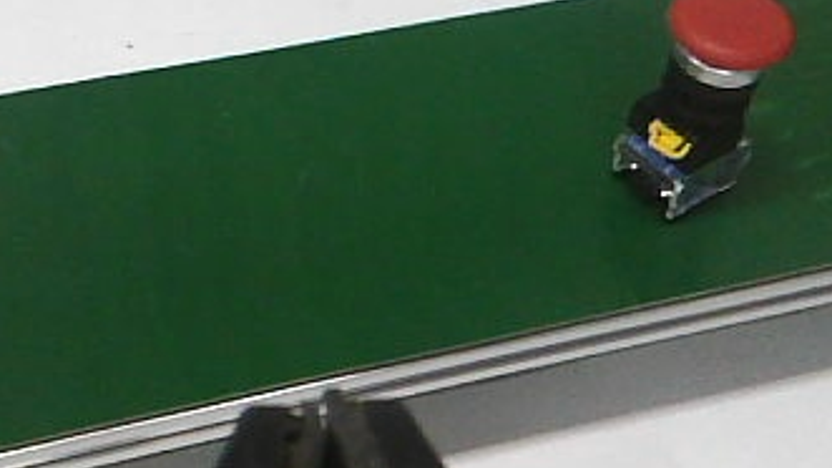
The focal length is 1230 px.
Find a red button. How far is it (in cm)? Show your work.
Position in the image: (735, 28)
Opposite edges: (672, 25), (793, 25)
Span in the image = 793 - 672 = 121 px
Actual span: about 3.6 cm
Depth = focal length * actual span / span in the image = 1230 * 3.6 / 121 = 36.6 cm
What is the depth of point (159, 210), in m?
0.426
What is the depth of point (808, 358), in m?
0.472
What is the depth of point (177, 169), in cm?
43.8
